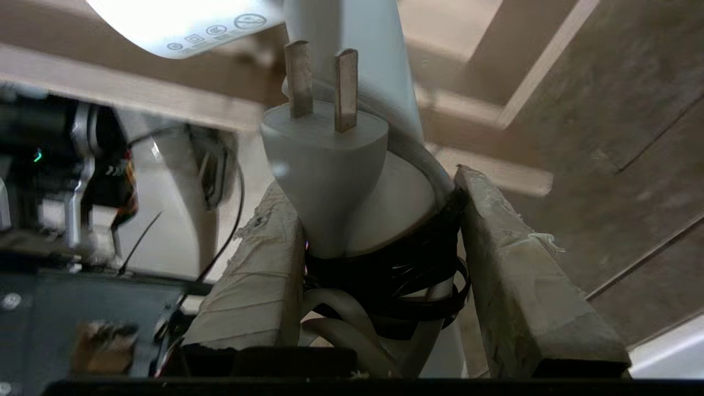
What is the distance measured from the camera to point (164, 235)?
2.191 feet
